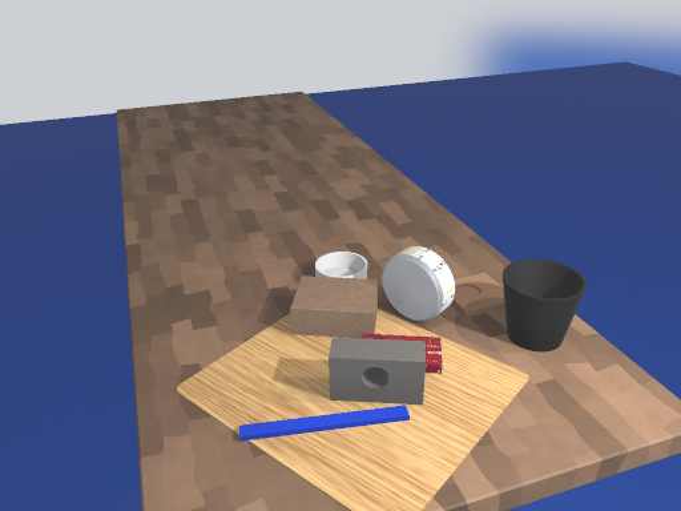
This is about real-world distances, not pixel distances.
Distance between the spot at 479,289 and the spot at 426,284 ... 118 millimetres
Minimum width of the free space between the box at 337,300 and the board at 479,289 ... 87 millimetres
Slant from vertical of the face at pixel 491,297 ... 89 deg
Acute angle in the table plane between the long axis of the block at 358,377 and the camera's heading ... 84 deg
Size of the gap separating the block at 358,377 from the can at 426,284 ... 91 millimetres
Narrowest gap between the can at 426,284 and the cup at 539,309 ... 54 millimetres
